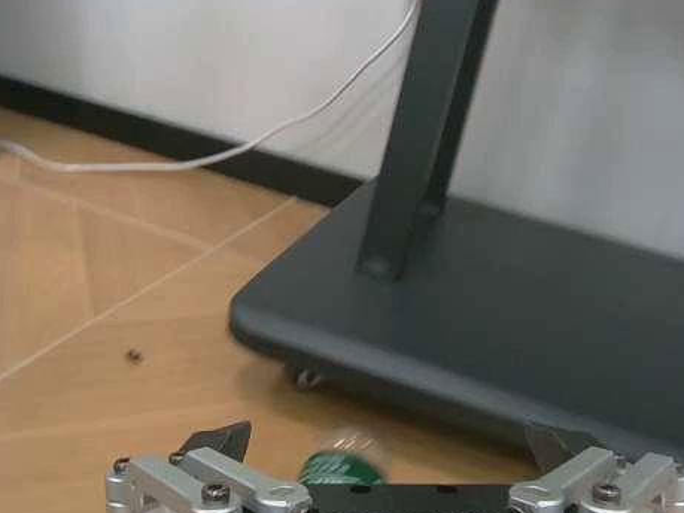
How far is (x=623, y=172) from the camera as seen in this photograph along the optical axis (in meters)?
0.736

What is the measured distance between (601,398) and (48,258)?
21.81 inches

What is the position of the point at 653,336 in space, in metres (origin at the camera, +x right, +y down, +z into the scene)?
(0.283, 0.072, 0.513)

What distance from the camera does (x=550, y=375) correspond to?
16.83 inches

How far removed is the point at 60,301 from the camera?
55.7cm

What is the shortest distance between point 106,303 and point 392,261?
0.281m

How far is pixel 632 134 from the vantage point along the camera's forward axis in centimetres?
71.9

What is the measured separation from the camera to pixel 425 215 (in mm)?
686

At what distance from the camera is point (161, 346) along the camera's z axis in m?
0.520

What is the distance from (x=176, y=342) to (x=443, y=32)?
1.146 ft

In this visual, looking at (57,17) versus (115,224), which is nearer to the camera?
(115,224)

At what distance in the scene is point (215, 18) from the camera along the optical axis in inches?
34.24

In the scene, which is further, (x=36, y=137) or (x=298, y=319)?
(x=36, y=137)

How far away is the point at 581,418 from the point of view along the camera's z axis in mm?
386

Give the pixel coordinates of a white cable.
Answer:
(191, 163)

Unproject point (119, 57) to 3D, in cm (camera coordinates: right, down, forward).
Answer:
(-35.0, -31.3, 95.2)

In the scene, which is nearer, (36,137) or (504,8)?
(504,8)

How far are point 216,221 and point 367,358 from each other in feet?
1.424
